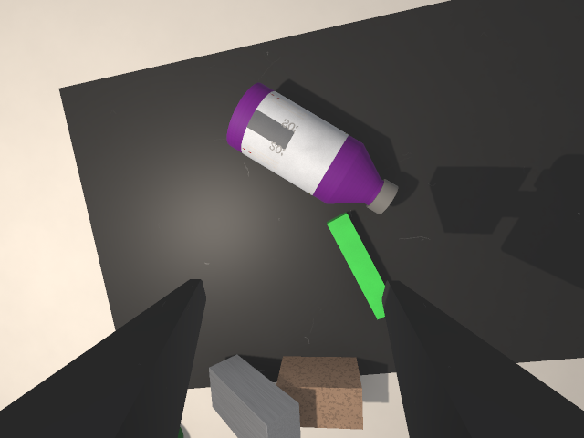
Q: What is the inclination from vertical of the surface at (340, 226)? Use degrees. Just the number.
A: 90
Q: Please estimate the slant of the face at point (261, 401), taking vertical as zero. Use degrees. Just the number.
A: 0
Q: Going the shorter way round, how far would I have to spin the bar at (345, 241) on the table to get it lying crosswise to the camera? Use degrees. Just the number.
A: 62
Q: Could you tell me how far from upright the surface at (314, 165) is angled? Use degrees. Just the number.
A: 75
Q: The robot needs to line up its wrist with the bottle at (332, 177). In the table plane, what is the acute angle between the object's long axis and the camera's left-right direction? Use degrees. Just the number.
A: 31
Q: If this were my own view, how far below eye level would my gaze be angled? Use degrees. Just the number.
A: 81
